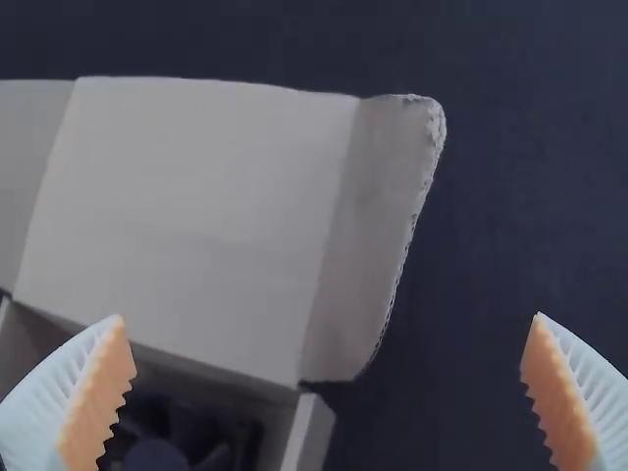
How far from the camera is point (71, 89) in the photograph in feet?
0.882

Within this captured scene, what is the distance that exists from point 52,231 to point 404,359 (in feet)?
0.681

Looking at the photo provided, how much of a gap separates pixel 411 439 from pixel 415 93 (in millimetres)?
245

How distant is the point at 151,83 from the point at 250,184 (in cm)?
8.4

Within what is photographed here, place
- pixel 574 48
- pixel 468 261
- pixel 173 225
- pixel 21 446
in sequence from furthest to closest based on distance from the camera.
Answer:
pixel 574 48, pixel 468 261, pixel 173 225, pixel 21 446

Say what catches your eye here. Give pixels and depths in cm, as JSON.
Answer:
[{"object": "fan", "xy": [166, 445], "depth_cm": 26.3}, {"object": "lid", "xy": [195, 215], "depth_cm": 23.5}]

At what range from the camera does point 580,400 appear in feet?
0.313

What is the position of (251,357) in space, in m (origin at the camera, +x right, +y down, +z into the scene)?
(-0.029, 0.045, 0.218)

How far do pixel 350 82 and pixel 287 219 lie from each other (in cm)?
20.8

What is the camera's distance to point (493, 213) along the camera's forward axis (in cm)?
33.3

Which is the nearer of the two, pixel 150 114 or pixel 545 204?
pixel 150 114

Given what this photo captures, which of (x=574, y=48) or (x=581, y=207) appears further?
(x=574, y=48)

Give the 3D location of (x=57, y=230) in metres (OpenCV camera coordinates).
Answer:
(-0.136, -0.009, 0.249)

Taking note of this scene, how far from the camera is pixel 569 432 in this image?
0.095 metres

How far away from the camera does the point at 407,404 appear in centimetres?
28.9

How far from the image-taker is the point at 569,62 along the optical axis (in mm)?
384

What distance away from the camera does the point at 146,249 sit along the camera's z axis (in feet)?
0.773

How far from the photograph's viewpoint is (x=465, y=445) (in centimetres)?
27.4
